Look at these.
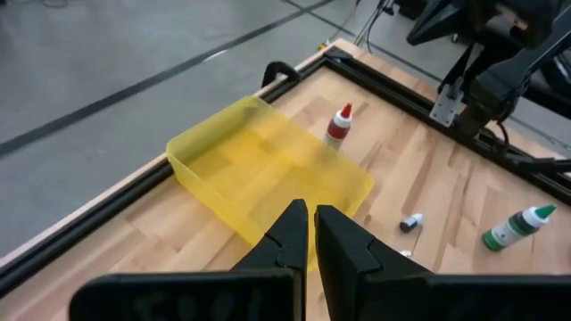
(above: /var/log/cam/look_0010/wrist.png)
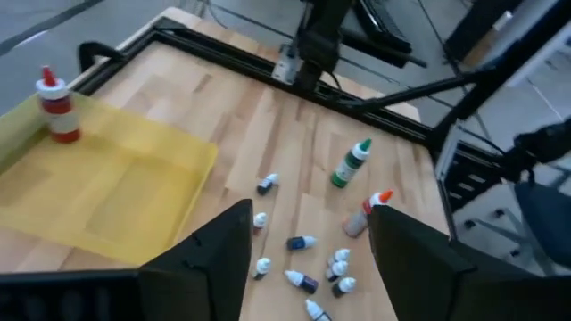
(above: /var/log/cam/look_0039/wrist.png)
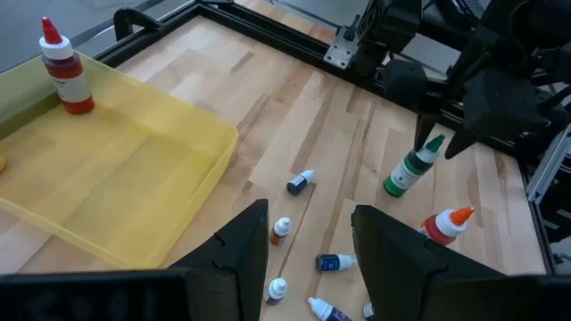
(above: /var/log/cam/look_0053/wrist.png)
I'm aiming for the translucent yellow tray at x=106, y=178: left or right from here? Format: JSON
{"value": "left"}

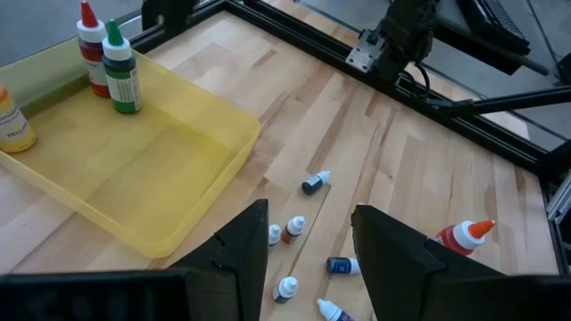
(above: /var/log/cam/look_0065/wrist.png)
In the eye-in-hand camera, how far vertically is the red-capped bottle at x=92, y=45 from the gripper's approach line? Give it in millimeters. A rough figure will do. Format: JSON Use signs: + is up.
{"up_mm": 71}

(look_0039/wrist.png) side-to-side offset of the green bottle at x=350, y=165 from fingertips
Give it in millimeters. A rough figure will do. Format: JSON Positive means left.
{"left_mm": -99}

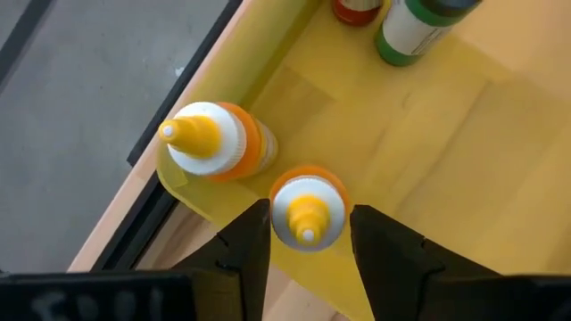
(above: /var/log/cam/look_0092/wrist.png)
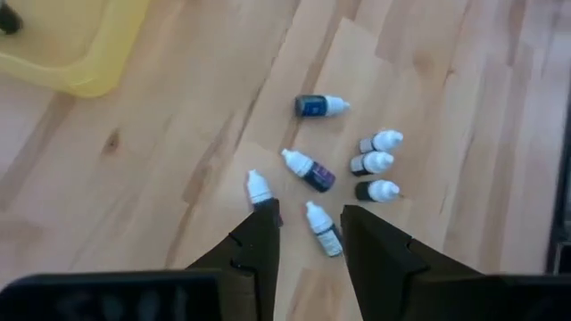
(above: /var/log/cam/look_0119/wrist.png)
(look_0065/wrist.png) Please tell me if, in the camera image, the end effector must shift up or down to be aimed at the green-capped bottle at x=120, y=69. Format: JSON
{"value": "up"}

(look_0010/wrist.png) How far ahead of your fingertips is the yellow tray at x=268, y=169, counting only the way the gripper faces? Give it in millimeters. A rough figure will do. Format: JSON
{"value_mm": 354}

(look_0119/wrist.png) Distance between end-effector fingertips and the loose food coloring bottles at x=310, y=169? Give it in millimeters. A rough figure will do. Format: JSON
{"value_mm": 126}

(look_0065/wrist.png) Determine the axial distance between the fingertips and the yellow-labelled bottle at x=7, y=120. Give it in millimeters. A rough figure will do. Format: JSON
{"value_mm": 182}

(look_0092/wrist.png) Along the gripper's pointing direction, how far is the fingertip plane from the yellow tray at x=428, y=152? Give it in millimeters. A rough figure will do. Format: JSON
{"value_mm": 88}

